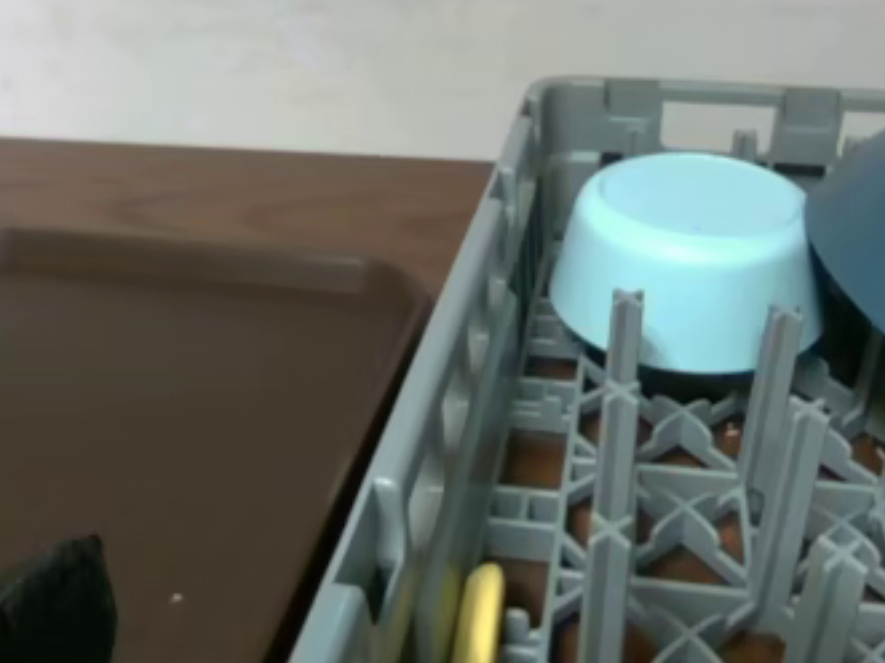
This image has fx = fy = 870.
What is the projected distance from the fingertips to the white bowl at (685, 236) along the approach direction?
approximately 0.234 metres
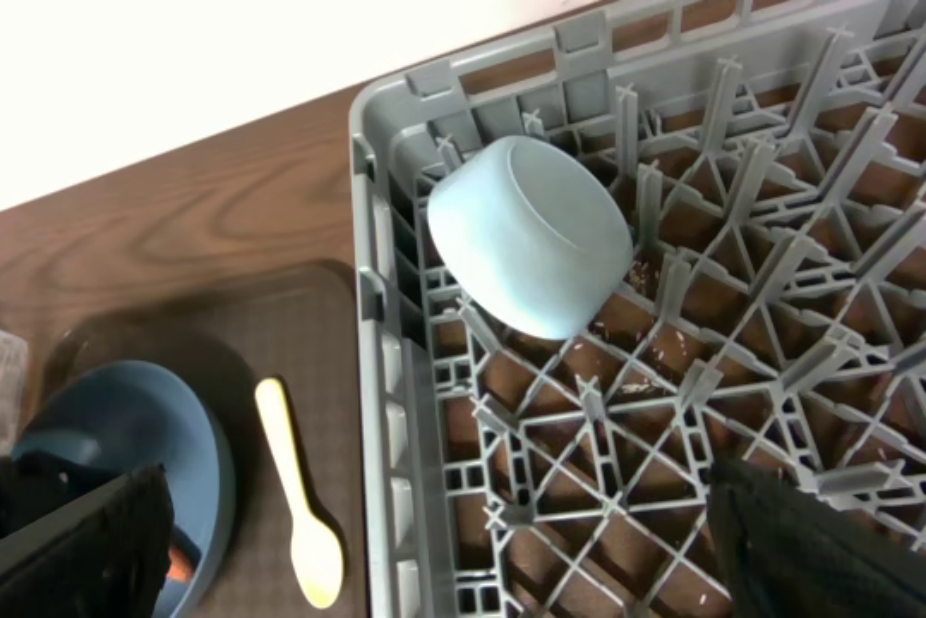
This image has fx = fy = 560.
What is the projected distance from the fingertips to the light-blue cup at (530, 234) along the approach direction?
approximately 0.201 metres
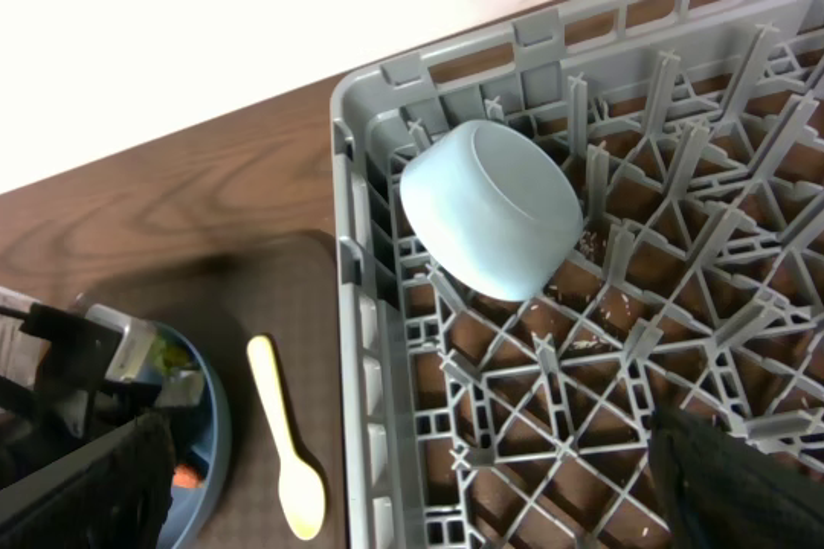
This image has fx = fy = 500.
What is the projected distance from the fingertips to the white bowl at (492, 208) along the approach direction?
approximately 0.200 metres
